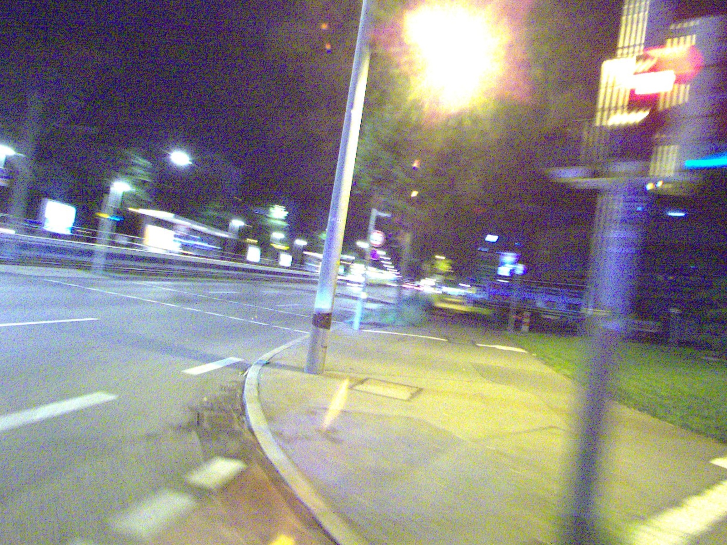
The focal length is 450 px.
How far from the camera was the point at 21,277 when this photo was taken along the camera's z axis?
13707 mm

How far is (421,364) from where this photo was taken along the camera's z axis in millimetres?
8741

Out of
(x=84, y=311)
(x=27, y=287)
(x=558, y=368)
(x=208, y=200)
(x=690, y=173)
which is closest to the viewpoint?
(x=690, y=173)

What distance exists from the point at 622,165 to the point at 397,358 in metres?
7.22

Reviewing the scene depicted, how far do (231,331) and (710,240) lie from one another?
167ft

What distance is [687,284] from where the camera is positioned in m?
44.7

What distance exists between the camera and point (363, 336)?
12.5 meters

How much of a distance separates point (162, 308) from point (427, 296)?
26003 mm

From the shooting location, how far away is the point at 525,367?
10.1 m

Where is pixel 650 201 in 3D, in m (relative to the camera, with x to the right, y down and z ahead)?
(1.60, -0.38, 2.47)

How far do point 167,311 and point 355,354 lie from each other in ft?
19.0

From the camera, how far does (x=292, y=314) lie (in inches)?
663

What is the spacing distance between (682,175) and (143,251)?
3466cm

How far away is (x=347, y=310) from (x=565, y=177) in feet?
65.9

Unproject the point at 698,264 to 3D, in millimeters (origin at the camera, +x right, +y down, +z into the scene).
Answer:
(33741, -777, 44451)

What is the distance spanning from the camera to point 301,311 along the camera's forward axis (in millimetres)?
18361

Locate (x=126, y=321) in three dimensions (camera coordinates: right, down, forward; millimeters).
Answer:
(-5010, 1016, 9599)

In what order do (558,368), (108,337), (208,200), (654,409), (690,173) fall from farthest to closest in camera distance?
(208,200) → (558,368) → (108,337) → (654,409) → (690,173)

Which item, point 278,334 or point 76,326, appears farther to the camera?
point 278,334

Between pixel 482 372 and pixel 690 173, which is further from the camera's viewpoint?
pixel 482 372

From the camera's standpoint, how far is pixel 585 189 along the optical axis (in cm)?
282

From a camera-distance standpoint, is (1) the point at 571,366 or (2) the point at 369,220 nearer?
(1) the point at 571,366

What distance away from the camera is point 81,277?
652 inches
